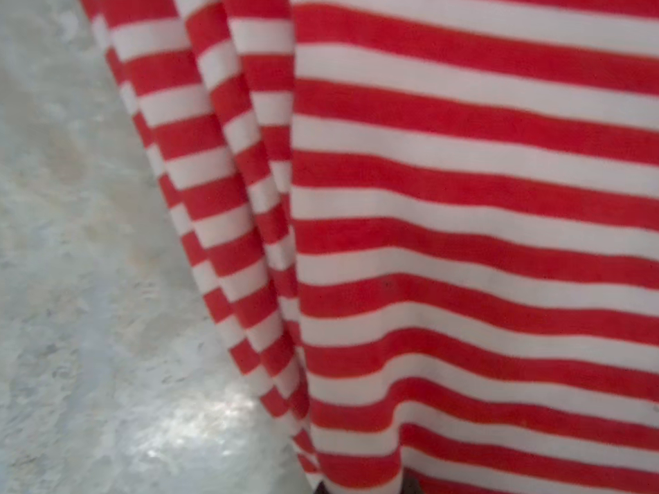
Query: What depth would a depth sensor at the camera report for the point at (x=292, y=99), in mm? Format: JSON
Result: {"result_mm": 74}
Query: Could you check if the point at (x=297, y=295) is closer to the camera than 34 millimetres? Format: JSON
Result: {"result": false}
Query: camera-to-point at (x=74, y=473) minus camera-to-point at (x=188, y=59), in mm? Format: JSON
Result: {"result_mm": 29}
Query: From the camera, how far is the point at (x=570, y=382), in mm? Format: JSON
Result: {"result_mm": 83}
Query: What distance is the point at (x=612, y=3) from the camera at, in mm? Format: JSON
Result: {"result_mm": 62}
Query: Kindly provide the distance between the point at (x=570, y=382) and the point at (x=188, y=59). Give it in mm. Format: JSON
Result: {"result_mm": 85}
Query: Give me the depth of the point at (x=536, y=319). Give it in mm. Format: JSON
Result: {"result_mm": 80}
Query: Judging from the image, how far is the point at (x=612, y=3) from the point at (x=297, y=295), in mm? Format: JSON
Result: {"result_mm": 64}
